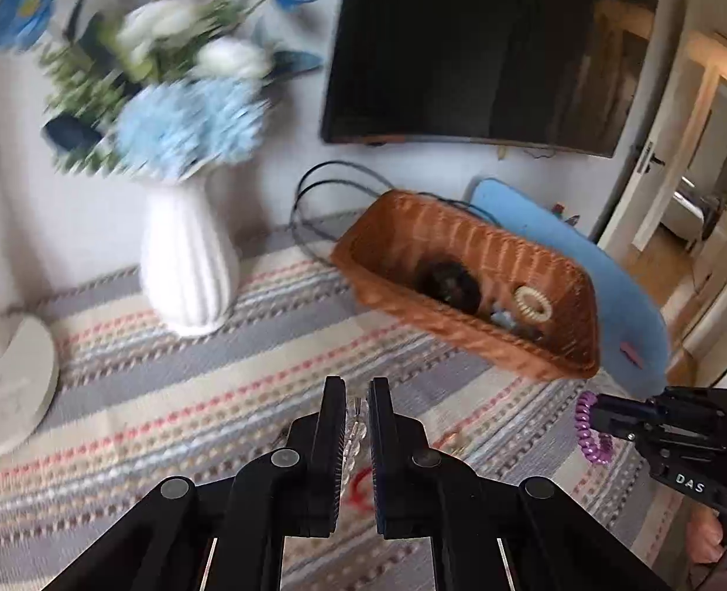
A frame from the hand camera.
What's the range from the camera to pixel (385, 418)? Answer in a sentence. The camera sees pixel (385, 418) at a depth of 3.8in.
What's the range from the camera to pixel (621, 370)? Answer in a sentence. The camera sees pixel (621, 370) at a depth of 15.4in.
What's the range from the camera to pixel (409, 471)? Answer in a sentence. The camera sees pixel (409, 471) at a depth of 3.0in.
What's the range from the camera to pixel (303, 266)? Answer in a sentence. The camera sees pixel (303, 266) at a depth of 16.4in.
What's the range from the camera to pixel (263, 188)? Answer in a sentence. The camera sees pixel (263, 188) at a depth of 16.5in.
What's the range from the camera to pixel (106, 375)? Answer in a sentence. The camera sees pixel (106, 375) at a depth of 10.2in.
